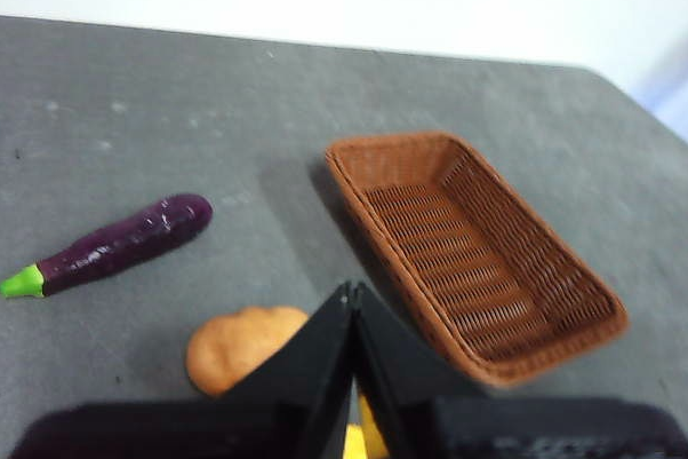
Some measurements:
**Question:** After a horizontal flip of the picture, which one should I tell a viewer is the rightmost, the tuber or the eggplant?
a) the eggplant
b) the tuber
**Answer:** a

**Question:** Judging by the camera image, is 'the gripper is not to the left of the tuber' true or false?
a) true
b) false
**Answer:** a

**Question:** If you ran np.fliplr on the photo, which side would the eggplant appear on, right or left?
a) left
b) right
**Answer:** b

